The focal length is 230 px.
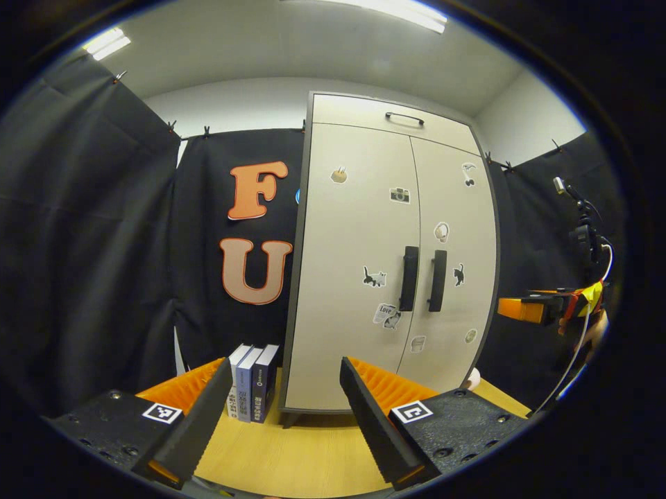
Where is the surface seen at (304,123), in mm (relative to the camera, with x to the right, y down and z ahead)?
(-116, -766, 1000)

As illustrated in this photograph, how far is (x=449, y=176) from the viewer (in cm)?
50.0

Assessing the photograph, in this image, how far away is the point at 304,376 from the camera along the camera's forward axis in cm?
43.0

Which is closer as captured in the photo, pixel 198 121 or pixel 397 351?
pixel 397 351

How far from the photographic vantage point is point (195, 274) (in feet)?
2.966

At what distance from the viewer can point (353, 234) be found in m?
0.459

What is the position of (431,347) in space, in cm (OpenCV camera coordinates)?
(25.6, 26.4, 45.9)

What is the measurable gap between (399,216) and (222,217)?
797 mm

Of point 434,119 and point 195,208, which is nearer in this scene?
point 434,119

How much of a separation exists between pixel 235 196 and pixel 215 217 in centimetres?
15.0

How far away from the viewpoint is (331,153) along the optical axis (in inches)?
18.60

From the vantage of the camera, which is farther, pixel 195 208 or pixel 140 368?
pixel 195 208

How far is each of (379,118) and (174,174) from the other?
0.989 meters

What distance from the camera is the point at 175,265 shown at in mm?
844

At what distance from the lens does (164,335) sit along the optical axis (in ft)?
2.378

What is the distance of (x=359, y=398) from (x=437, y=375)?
53.2 centimetres

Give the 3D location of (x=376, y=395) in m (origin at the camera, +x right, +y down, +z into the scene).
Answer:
(0.028, 0.086, 0.092)

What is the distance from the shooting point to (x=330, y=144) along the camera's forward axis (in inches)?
18.72

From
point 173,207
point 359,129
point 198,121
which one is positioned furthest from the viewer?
point 198,121

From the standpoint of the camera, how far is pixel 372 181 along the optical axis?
47.4 centimetres

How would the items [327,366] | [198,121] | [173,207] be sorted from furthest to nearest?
1. [198,121]
2. [173,207]
3. [327,366]

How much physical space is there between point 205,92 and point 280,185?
1.265 meters

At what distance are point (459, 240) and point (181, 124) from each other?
160.1 centimetres
